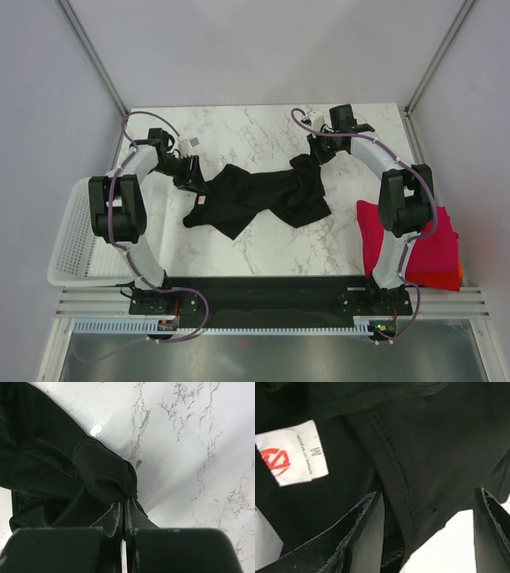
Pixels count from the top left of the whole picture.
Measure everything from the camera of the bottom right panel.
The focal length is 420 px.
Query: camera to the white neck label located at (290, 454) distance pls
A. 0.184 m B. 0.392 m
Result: A
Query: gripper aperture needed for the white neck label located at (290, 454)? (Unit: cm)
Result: 2.4 cm
